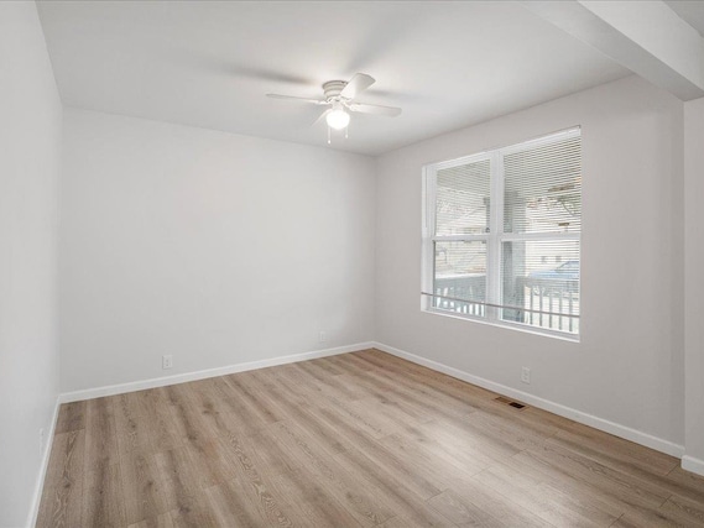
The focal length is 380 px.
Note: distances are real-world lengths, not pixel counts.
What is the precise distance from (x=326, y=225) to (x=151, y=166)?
2.01 m

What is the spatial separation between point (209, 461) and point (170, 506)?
416mm

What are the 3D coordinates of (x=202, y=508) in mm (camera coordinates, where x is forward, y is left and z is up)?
(1959, 780, -1275)

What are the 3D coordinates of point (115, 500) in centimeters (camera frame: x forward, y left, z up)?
(201, 127, -127)

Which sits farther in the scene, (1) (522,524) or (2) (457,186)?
(2) (457,186)

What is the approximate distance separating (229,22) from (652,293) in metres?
3.15

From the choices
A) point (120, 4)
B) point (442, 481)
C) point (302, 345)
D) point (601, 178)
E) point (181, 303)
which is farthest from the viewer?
point (302, 345)

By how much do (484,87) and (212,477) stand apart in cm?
324

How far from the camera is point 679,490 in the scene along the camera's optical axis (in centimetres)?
218

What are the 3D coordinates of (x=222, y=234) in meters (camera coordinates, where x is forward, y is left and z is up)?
(3.99, 1.38, 0.31)

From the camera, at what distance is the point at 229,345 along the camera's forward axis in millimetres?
4054

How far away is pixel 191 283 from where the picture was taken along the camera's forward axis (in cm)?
382

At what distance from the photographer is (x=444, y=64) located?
8.40 ft

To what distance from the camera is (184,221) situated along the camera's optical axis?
12.4ft

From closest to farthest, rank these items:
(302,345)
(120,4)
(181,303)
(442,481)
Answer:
(120,4), (442,481), (181,303), (302,345)

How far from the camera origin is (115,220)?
3.44 meters

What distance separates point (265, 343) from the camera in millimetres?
4298

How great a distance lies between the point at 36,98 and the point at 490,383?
3.98 metres

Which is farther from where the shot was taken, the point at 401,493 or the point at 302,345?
the point at 302,345

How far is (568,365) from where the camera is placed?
10.1ft

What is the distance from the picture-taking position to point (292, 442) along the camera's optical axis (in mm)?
2653

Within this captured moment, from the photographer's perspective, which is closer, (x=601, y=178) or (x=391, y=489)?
(x=391, y=489)

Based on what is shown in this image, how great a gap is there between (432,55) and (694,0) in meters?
1.30
